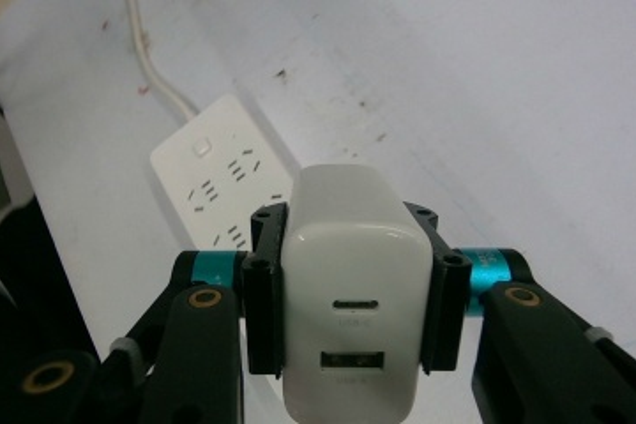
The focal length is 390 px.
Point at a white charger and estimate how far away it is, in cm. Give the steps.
Pixel: (355, 246)
Opposite edges: (284, 292), (427, 295)
Size in pixels = sqrt((427 - 284)^2 + (295 - 292)^2) = 143 px
Actual size ≈ 2.9 cm
Depth = focal length * actual size / size in pixels = 390 * 2.9 / 143 = 7.9 cm
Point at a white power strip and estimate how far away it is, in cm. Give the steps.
Pixel: (221, 172)
Opposite edges: (176, 212), (270, 149)
Size in pixels = sqrt((270 - 176)^2 + (212 - 149)^2) = 113 px
Actual size ≈ 8.6 cm
Depth = focal length * actual size / size in pixels = 390 * 8.6 / 113 = 29.7 cm
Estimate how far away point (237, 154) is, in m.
0.286
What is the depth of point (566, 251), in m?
0.241
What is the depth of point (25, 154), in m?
0.385
